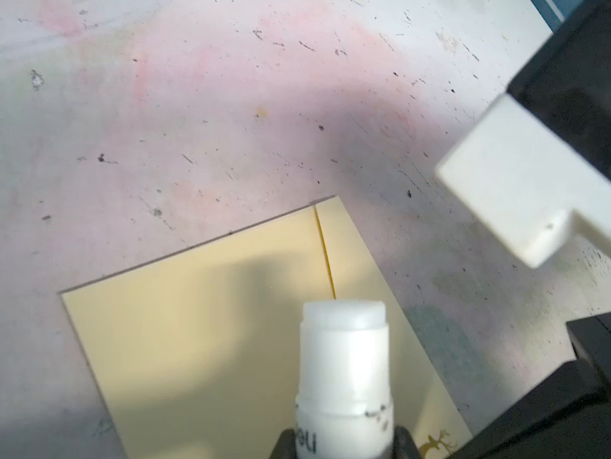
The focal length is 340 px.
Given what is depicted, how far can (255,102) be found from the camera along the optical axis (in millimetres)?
177

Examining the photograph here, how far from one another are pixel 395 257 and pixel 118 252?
117 mm

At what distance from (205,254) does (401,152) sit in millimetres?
134

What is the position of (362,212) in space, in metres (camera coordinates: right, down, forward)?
(0.030, -0.007, 0.171)

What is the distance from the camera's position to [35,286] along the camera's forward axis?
109mm

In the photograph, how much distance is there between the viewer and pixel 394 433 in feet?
0.276

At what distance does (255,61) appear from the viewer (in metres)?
0.191

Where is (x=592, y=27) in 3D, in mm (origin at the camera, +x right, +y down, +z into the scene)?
(55, -36, 61)

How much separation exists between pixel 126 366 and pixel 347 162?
0.129 meters

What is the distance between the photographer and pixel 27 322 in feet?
0.342

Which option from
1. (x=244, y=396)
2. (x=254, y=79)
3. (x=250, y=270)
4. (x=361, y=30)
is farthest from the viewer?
(x=361, y=30)

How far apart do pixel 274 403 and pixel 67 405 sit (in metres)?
0.058

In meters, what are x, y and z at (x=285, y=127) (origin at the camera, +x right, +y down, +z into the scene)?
(-0.009, -0.048, 0.177)

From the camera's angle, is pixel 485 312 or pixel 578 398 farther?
pixel 485 312

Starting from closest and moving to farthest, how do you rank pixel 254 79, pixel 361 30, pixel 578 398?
pixel 578 398 < pixel 254 79 < pixel 361 30

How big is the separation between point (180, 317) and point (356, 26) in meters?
0.225

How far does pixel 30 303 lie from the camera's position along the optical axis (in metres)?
0.107

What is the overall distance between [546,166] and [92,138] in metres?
0.147

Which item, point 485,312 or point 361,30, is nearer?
point 485,312

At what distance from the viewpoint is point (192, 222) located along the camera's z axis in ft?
0.445

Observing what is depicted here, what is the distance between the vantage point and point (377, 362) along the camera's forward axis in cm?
7.3

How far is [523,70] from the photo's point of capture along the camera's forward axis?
0.222 ft

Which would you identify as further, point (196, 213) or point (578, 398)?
point (196, 213)
